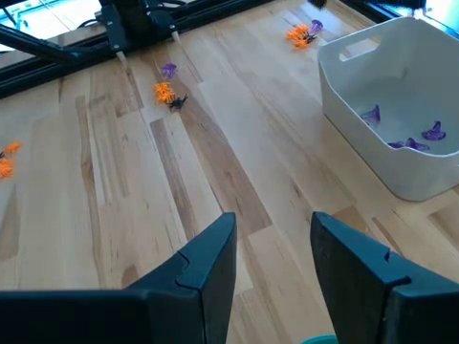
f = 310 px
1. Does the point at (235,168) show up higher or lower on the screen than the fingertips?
In the picture, the point at (235,168) appears higher than the fingertips.
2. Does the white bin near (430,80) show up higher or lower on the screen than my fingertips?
In the image, the white bin near (430,80) appears higher than the fingertips.
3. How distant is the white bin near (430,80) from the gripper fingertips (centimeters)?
Straight-line range from the fingertips to the white bin near (430,80): 36.5 centimeters.
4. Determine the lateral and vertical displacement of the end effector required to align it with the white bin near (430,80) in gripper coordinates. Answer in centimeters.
The sideways and vertical offset from the gripper's axis to the white bin near (430,80) is 21.1 centimeters right and 2.8 centimeters up.
